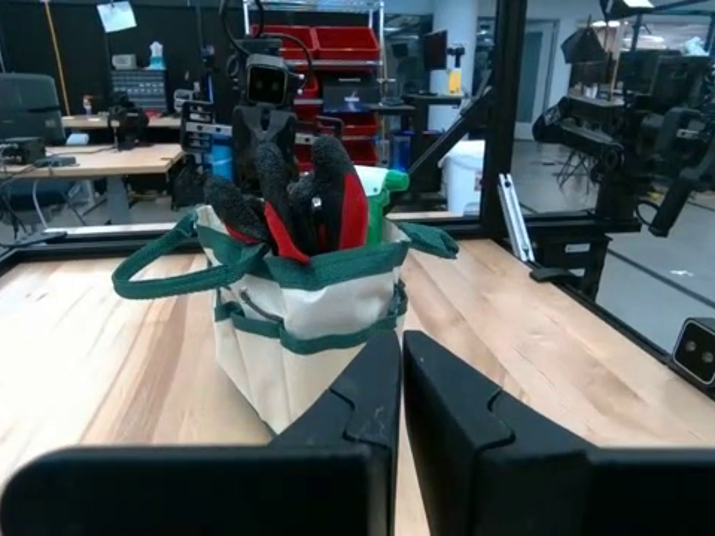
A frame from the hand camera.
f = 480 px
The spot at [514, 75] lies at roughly 0.714 meters from the camera.
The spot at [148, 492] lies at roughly 0.036 meters from the camera.
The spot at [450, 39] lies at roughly 4.637 meters from the camera.
